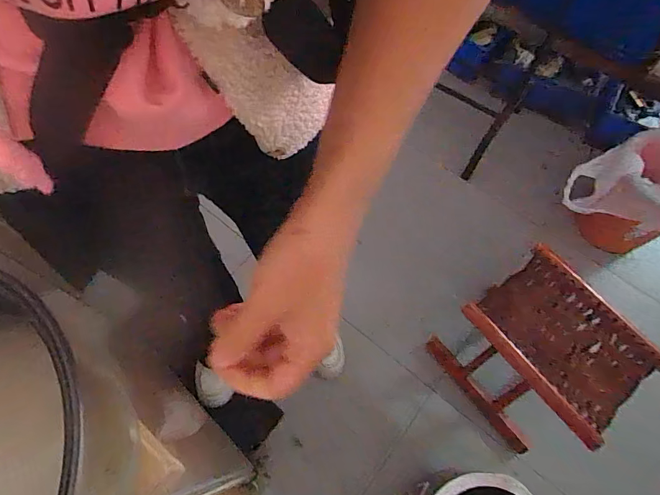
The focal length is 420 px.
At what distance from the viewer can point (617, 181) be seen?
1.057 metres

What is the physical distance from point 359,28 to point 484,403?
0.986 m

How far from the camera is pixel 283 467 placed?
971 millimetres

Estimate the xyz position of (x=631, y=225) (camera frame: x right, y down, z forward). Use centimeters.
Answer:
(80.6, -5.9, 112.0)

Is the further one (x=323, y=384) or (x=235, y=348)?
(x=323, y=384)

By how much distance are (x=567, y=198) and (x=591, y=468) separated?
0.701m

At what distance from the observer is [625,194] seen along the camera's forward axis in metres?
1.072

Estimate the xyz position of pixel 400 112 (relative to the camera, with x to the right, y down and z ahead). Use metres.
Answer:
(0.037, -0.072, 0.219)

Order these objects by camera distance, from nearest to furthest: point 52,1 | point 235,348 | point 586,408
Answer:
point 52,1 → point 235,348 → point 586,408

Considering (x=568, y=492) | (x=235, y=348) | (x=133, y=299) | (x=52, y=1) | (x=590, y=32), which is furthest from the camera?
(x=590, y=32)

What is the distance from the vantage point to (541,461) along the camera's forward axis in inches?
40.43

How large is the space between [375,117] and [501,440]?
987 mm

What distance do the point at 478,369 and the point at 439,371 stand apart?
0.097 m

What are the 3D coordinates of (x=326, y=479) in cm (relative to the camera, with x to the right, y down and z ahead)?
(-0.9, 53.6, 97.0)

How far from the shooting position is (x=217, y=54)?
9.70 inches

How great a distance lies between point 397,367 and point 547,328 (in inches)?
15.85

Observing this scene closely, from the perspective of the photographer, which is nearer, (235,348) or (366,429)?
(235,348)

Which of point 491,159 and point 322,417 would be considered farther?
point 491,159

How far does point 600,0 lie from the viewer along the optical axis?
1193 millimetres

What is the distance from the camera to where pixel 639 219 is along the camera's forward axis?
3.584ft

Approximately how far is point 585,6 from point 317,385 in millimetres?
1335

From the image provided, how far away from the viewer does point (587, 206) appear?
1182 millimetres

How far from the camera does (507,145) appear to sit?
1508 millimetres
